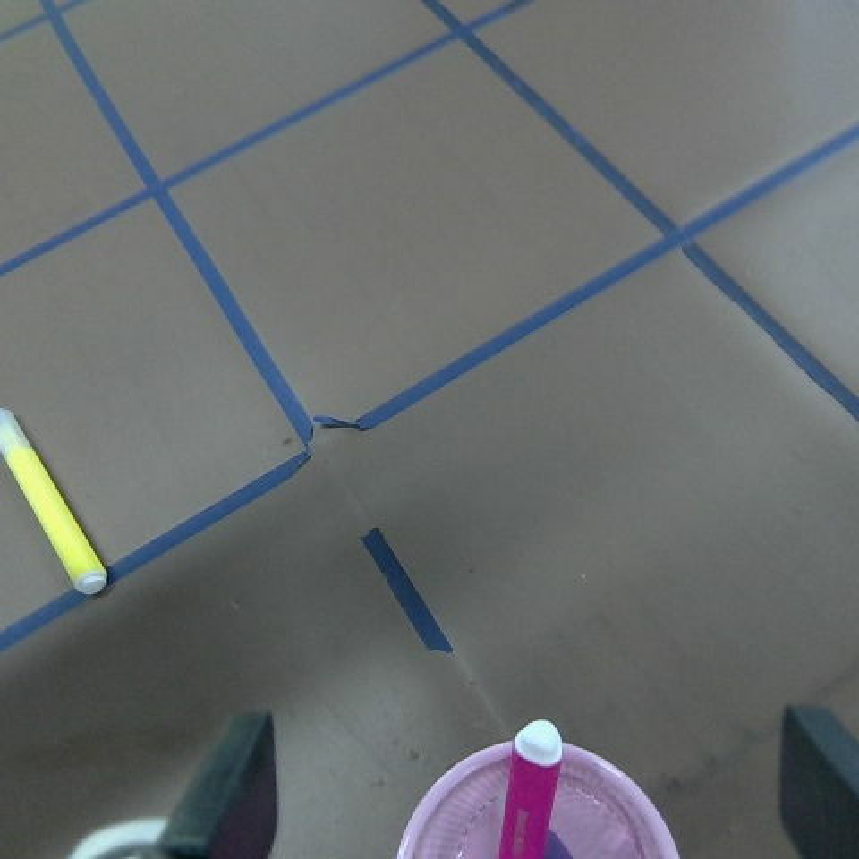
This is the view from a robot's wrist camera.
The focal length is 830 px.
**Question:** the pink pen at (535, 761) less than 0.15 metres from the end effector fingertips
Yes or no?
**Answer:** Yes.

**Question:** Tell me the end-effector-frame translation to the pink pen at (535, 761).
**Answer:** 0.010 metres right, 0.051 metres down and 0.089 metres forward.

